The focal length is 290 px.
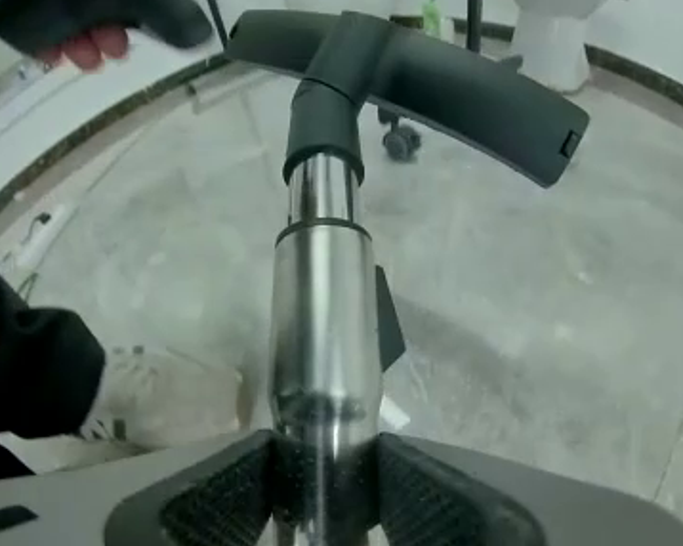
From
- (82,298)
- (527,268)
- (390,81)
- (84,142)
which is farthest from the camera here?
(84,142)

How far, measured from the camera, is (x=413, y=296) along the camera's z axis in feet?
1.049

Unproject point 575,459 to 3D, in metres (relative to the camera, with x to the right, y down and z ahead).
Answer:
(0.213, 0.163, 0.190)

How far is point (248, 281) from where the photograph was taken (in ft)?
1.205

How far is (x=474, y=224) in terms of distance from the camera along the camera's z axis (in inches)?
14.86

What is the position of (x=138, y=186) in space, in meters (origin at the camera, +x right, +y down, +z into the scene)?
(-0.503, -0.224, 0.615)

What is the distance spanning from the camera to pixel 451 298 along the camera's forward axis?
0.311 meters

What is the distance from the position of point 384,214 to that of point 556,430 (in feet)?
1.084

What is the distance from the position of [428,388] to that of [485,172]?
0.374 meters

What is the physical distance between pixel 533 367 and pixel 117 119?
6.027 feet

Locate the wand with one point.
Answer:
(325, 298)

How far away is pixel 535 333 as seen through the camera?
272mm

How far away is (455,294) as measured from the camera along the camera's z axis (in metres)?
0.313

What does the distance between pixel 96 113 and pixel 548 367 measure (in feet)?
6.174

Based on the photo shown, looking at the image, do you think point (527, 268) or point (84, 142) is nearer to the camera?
point (527, 268)

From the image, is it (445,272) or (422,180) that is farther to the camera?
(422,180)

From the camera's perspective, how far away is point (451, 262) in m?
0.342

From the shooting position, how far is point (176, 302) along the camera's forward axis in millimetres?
364
